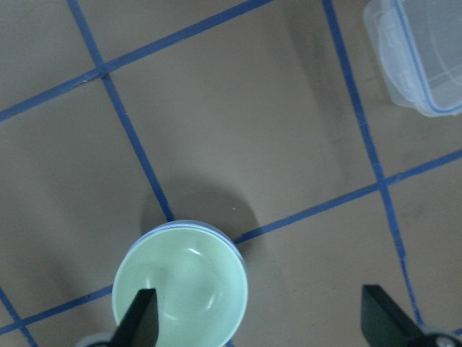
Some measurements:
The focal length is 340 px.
Moving straight along its axis, the tool tip reaches the level of the green bowl @ <181, 293> after 9.1 inches.
To center on the green bowl @ <181, 293>, the arm must translate left.
